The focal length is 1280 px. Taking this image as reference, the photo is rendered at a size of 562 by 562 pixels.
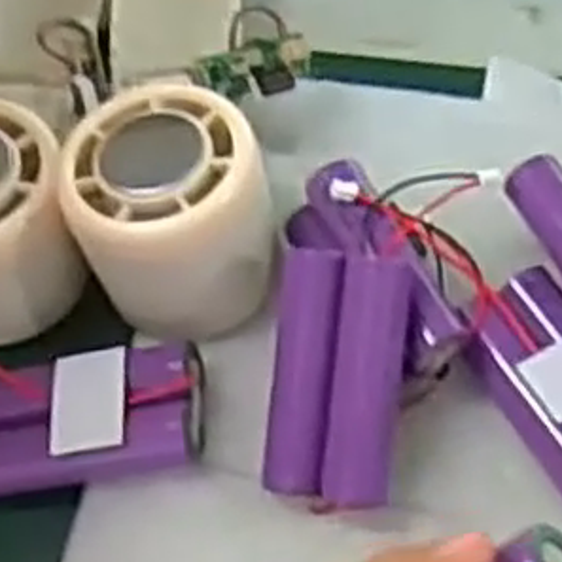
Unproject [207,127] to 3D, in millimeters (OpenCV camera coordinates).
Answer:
(-21, -43, 359)

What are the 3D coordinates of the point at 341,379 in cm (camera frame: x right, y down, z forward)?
(1.6, 2.6, 34.1)

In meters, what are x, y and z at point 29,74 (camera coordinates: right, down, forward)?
(-0.082, -0.068, 0.424)

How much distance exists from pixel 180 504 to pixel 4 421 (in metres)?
0.06

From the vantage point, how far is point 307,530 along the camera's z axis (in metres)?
0.35

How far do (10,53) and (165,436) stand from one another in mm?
145

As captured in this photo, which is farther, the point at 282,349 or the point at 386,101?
the point at 386,101

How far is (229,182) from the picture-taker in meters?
0.35

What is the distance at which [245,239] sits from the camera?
1.187ft

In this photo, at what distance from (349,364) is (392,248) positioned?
3.7cm

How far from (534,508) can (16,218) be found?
0.538ft

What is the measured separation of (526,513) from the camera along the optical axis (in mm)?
348

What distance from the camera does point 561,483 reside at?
13.52 inches

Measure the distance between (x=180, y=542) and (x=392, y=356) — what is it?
0.253ft

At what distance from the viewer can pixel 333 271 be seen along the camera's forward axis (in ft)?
1.13

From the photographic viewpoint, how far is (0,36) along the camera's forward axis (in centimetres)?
43.3

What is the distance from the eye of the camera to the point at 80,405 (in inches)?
14.03

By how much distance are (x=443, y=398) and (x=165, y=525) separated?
85 millimetres

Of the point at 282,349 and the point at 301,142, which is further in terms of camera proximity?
the point at 301,142

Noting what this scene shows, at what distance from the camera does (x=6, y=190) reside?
36.7cm

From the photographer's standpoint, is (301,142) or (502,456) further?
(301,142)
